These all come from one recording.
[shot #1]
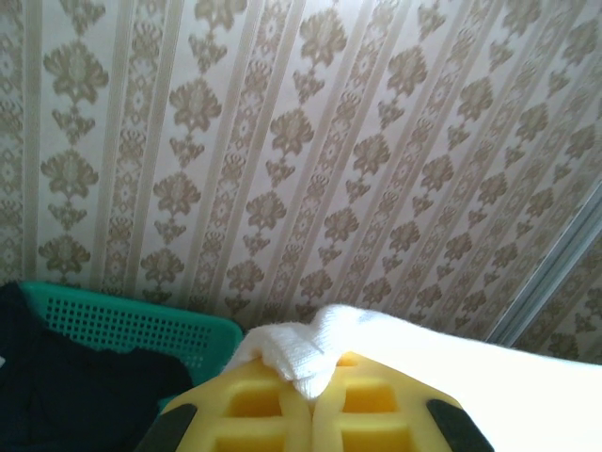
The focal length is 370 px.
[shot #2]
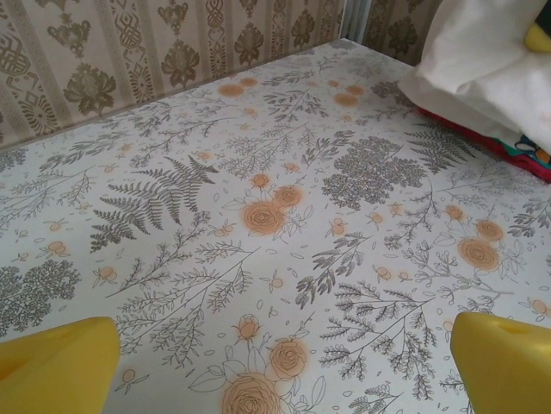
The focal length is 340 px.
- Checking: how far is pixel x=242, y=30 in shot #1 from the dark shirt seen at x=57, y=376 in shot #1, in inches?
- 20.9in
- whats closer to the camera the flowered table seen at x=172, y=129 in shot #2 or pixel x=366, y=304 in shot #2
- pixel x=366, y=304 in shot #2
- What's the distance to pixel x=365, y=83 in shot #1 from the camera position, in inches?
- 21.2in
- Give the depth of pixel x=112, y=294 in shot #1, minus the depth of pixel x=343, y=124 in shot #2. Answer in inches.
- 5.0in
